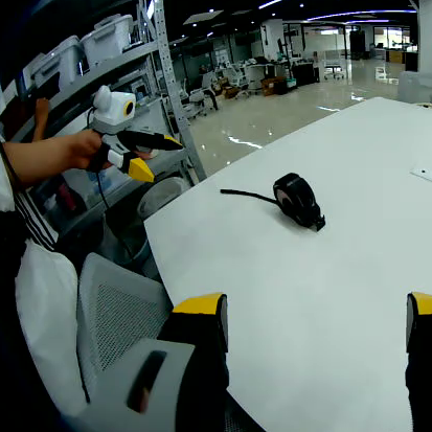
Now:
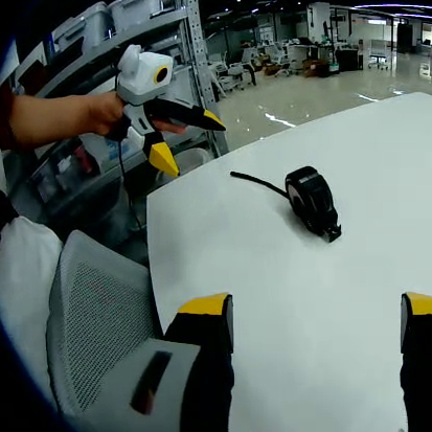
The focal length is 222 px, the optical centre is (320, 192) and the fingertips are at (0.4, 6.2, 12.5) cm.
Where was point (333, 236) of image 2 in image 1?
[319, 225]
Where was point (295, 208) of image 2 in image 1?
[284, 209]
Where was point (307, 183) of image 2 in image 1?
[292, 186]
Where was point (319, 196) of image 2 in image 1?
[304, 194]
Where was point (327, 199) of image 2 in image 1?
[310, 196]
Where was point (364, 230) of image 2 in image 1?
[347, 222]
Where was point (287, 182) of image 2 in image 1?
[275, 188]
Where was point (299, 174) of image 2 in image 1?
[285, 179]
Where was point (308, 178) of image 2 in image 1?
[292, 181]
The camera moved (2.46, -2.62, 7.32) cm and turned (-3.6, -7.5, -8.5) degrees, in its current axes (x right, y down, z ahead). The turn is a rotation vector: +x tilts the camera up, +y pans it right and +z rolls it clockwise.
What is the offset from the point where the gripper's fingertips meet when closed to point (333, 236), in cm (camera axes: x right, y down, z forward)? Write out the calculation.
In image 1: (319, 225)
Lens distortion: small
With the camera's turn undone = (319, 225) rotated by (3.6, 7.5, 8.5) degrees = (344, 213)
Disparity in y = 213 − 236 = -23 px
Pixels from centre = 213 − 192 = 21 px
Depth = (focal length × move down − pixels from centre × move ahead) ÷ disparity = (222 × (-2.62) − 21 × 7.32) ÷ (-23) = (-581.64 − 153.72) ÷ (-23) = -735.36 ÷ (-23) = 32.0 cm
Right of the camera = (x − centre x) × depth ÷ focal length = (333 − 320) × 32.0 ÷ 222 = 1.9 cm
Down from the camera = (y − centre y) × depth ÷ focal length = (236 − 192) × 32.0 ÷ 222 = 6.3 cm
Offset = (right, down, depth) − fingertips = (1.9, 6.3, 32.0) − (0.4, 6.2, 12.5) = (1.5, 0.1, 19.5) cm
Between the fingers? no
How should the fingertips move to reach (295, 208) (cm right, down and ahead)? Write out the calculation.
In image 1: (284, 209)
Lens distortion: small
With the camera's turn undone = (284, 209) rotated by (3.6, 7.5, 8.5) degrees = (312, 192)
Disparity in x = 312 − 295 = 17 px
Pixels from centre = 312 − 320 = -8 px
Depth = (focal length × move right − pixels from centre × move ahead) ÷ disparity = (222 × 2.46 − (-8) × 7.32) ÷ 17 = (546.12 − (-58.56)) ÷ 17 = 604.68 ÷ 17 = 35.6 cm
Right of the camera = (x − centre x) × depth ÷ focal length = (295 − 320) × 35.6 ÷ 222 = -4.0 cm
Down from the camera = (y − centre y) × depth ÷ focal length = (208 − 192) × 35.6 ÷ 222 = 2.6 cm
Offset = (right, down, depth) − fingertips = (-4.0, 2.6, 35.6) − (0.4, 6.2, 12.5) = (-4.4, -3.6, 23.1) cm
Between the fingers? no
